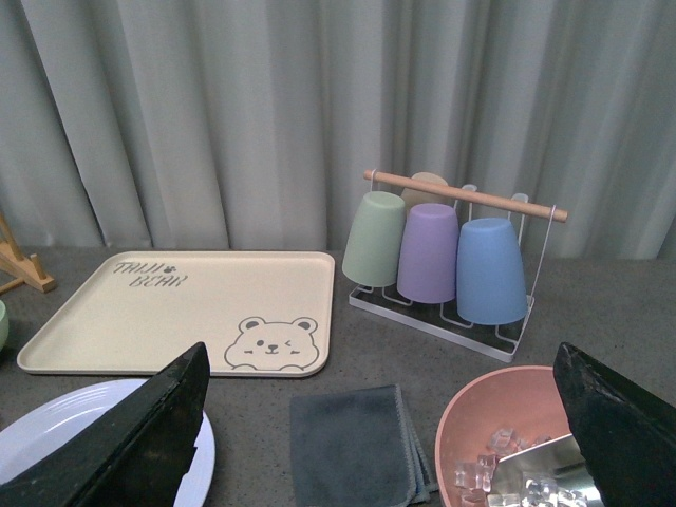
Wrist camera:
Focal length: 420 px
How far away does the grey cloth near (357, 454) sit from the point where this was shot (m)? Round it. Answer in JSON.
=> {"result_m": 0.39}
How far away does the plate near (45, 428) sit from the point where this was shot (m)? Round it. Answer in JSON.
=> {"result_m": 0.40}
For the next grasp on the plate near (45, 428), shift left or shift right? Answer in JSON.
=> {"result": "left"}
